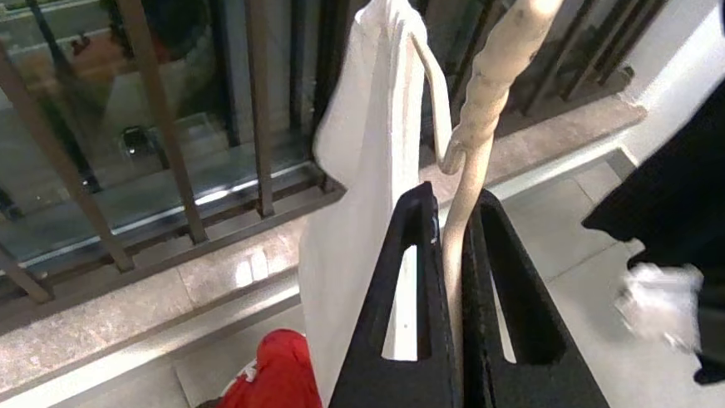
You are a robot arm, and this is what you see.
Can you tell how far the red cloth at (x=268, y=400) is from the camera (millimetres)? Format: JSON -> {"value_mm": 834}
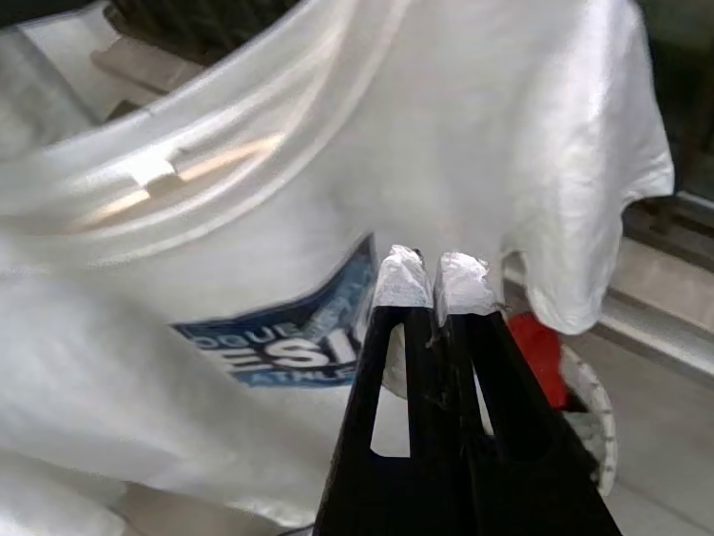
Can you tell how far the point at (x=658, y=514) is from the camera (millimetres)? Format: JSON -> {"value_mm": 1054}
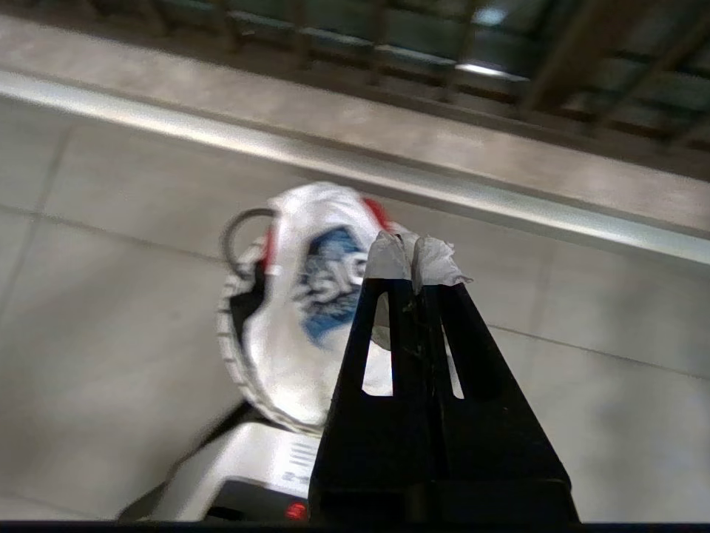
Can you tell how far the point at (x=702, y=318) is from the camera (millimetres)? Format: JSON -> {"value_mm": 1035}
